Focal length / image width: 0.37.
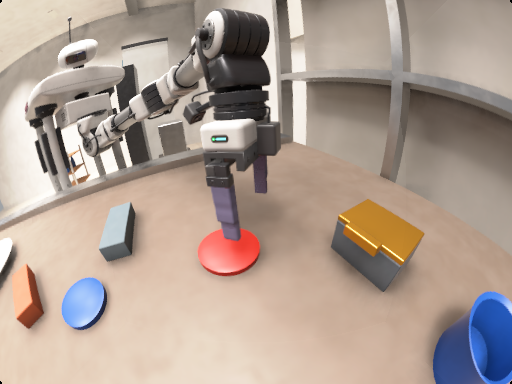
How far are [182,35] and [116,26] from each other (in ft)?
5.848

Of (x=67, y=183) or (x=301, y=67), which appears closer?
(x=67, y=183)

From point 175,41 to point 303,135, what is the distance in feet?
14.490

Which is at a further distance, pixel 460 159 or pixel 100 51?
pixel 100 51

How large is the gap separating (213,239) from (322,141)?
2.300ft

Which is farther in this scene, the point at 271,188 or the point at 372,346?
the point at 271,188

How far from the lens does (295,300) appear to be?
0.183 m

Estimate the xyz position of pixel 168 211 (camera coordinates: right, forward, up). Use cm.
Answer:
(-17.2, 35.0, -3.8)

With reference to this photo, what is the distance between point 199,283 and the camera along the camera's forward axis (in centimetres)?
20.8

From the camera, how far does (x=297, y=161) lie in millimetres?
541

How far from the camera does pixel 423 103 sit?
1.156ft

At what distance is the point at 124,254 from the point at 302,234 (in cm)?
27.8

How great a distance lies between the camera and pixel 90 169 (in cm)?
365.0

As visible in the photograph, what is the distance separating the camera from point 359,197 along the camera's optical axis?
354 mm

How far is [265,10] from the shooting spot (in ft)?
4.147

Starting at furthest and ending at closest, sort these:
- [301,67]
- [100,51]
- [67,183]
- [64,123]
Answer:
[100,51]
[301,67]
[67,183]
[64,123]

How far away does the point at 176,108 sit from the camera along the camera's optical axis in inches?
165.55

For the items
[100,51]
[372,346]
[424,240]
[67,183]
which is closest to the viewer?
[372,346]

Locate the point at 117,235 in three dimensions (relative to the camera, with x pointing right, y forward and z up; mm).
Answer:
(-217, 241, -68)

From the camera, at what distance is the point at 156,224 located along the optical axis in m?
0.314

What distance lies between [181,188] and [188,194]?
4.2 cm

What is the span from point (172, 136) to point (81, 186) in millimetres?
1509

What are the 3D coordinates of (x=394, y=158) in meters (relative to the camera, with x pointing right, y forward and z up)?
(0.345, 0.386, 0.083)
